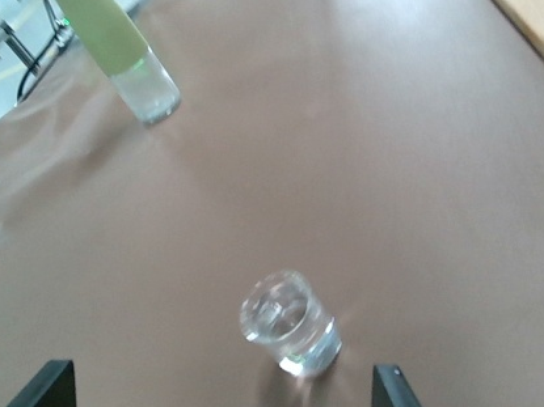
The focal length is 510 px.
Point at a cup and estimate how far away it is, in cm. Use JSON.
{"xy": [286, 318], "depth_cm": 33.9}
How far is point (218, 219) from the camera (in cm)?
49.9
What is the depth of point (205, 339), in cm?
40.1
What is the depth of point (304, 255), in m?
0.416
